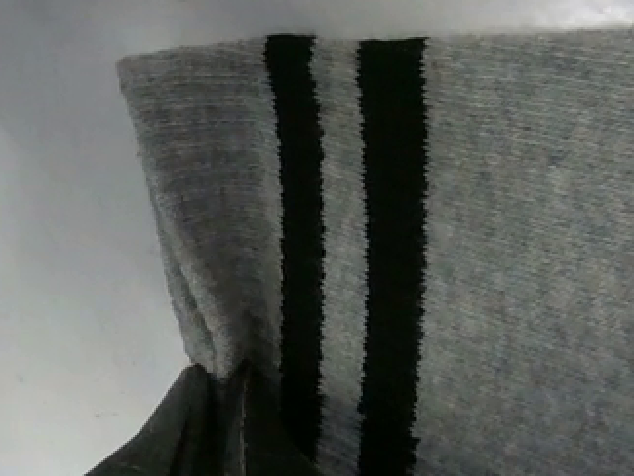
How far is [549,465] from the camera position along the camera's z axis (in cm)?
11.6

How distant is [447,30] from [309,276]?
48 mm

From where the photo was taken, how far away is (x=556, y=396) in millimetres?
113

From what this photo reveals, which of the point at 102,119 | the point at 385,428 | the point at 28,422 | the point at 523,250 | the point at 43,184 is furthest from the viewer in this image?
the point at 28,422

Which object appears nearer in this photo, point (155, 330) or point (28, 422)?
point (155, 330)

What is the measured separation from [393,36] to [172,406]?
0.215 feet

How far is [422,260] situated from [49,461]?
0.492 feet

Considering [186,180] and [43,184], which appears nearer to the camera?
[186,180]

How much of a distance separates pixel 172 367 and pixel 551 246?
0.094 metres

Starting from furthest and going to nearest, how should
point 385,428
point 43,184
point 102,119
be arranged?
1. point 43,184
2. point 102,119
3. point 385,428

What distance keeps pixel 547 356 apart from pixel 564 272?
0.013 metres

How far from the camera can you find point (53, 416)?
21.2cm

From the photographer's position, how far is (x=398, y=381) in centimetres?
13.0

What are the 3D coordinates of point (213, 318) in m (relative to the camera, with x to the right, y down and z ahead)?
(-0.020, 0.016, 0.147)

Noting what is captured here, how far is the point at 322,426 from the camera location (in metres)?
0.142

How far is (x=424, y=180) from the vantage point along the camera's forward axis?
4.71 inches

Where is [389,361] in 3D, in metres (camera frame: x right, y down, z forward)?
(0.012, 0.021, 0.130)

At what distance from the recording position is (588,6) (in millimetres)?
101

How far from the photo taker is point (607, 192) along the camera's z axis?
104 mm

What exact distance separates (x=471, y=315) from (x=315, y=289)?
0.097 ft

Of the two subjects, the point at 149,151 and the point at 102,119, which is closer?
the point at 149,151

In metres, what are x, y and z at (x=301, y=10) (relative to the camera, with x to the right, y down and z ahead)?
(-0.003, -0.037, 0.128)

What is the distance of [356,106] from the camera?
0.124m
